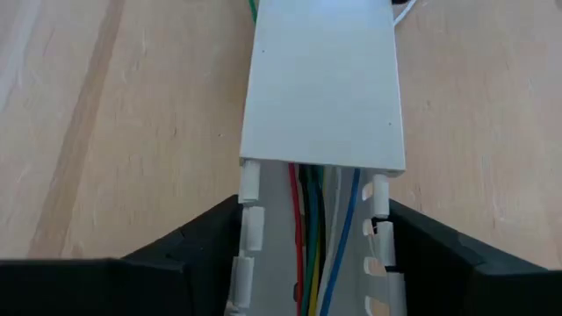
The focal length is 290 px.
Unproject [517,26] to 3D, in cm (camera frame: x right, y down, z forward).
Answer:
(14.6, -8.4, 17.6)

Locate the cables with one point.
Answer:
[309,219]

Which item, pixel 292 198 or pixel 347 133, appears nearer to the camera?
pixel 347 133

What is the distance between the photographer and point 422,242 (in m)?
0.072

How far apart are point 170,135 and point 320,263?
0.093m

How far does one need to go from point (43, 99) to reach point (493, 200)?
231mm

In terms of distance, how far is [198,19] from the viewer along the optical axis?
0.531ft

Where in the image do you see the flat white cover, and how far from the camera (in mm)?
(323,79), 98 mm

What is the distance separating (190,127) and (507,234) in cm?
16.3

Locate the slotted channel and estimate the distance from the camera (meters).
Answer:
(307, 263), 0.107 meters

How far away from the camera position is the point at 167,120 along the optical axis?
0.142 m

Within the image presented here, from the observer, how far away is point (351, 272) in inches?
4.62

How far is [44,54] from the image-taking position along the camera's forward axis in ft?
0.489

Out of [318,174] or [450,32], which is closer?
[318,174]

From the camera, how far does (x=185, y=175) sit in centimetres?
13.4

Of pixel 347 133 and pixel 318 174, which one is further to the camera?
pixel 318 174

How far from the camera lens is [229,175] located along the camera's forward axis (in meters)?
0.136

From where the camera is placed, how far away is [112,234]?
4.87 inches

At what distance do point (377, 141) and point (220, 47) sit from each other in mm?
109

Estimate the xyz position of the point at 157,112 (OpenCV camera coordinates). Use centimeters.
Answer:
(-6.4, -2.5, 14.3)
